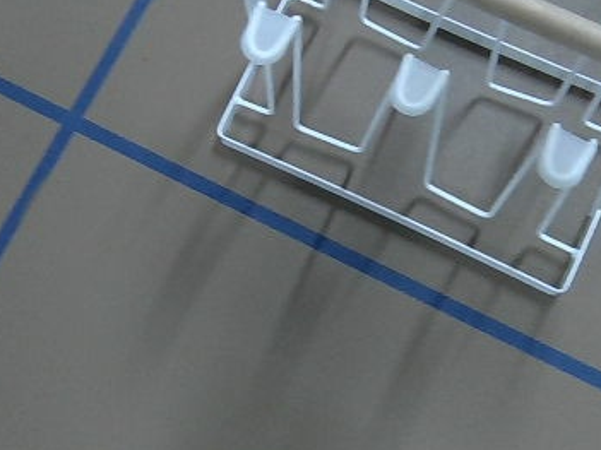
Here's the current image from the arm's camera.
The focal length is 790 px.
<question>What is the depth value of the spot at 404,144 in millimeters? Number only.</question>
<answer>491</answer>
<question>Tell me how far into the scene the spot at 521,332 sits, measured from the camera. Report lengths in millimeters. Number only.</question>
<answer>466</answer>
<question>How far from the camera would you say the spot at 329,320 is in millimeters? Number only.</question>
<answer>472</answer>
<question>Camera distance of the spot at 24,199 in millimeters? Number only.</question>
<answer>495</answer>
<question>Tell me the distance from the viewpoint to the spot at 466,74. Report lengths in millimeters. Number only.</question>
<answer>498</answer>
